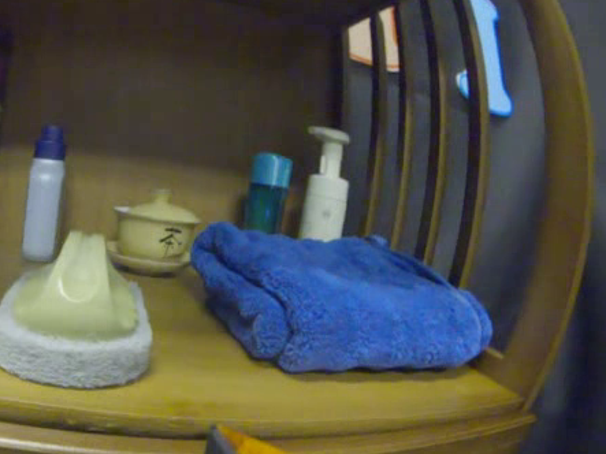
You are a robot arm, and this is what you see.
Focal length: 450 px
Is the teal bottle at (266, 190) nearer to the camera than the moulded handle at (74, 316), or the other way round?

The moulded handle, it seems.

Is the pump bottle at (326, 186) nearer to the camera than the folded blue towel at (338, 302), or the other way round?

The folded blue towel, it seems.

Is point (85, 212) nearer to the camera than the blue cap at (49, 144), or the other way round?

The blue cap at (49, 144), it seems.

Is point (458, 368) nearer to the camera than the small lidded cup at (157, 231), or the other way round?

Point (458, 368), it seems.

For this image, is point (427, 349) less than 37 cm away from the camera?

yes

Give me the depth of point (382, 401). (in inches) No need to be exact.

8 in, roughly.

